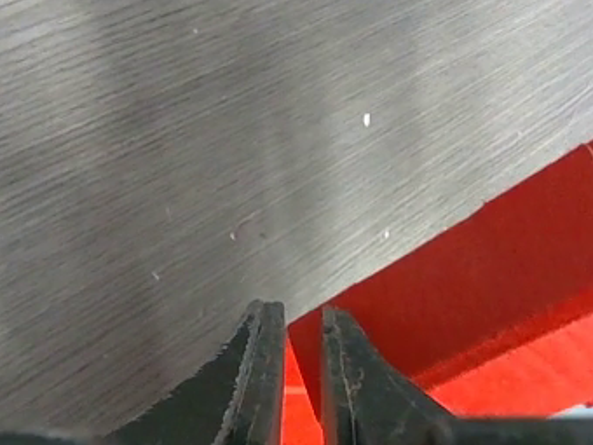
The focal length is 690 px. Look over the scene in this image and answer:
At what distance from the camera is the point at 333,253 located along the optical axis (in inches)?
12.20

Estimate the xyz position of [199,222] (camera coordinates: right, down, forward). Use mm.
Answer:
(-35, 0, 251)

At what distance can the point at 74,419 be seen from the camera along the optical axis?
240 mm

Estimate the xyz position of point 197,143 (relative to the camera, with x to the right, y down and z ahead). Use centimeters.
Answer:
(-3.4, -2.7, 24.0)

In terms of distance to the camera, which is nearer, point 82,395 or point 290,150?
point 82,395

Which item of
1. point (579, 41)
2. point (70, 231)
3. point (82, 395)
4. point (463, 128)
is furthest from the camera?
point (579, 41)

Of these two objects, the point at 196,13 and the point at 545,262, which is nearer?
the point at 545,262

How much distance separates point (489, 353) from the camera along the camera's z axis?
0.13 metres

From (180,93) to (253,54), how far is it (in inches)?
1.29

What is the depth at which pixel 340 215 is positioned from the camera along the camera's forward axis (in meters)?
0.30

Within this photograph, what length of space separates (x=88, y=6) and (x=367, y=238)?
170 mm

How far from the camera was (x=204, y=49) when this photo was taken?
23.1 centimetres

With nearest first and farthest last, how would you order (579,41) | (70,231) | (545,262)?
(545,262), (70,231), (579,41)

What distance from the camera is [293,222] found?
285 mm

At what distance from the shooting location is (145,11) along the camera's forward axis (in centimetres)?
21.2

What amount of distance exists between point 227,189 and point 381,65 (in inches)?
3.56

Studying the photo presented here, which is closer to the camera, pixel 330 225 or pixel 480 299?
pixel 480 299

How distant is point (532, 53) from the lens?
14.67 inches

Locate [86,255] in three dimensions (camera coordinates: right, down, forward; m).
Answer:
(-0.068, 0.011, 0.224)

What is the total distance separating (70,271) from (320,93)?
0.12m

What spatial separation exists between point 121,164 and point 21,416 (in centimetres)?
8.9

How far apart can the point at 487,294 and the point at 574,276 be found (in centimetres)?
1.6

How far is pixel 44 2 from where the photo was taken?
7.50 inches
